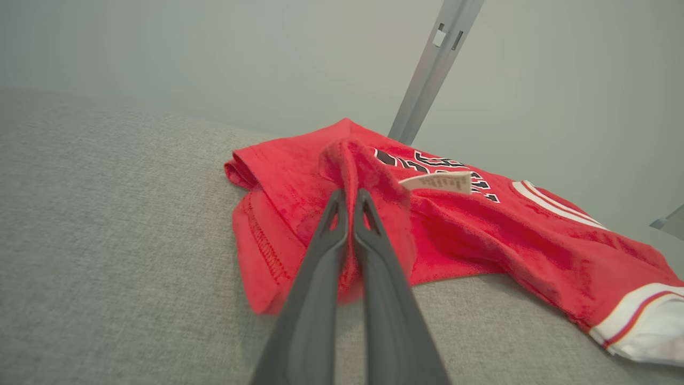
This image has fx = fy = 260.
Check the photo: how much farther is pixel (394, 131) than the metal strut @ (433, 64)?
a. 8.4 centimetres
b. 13.8 centimetres
a
Check the photo: how much farther is pixel (131, 129) than pixel (486, 345)?
a. 7.2 centimetres
b. 3.5 centimetres
c. 0.8 centimetres
d. 1.7 centimetres
a
Check the photo: how much farther is pixel (115, 64) than pixel (232, 129)?
a. 22.3 centimetres
b. 11.0 centimetres
a
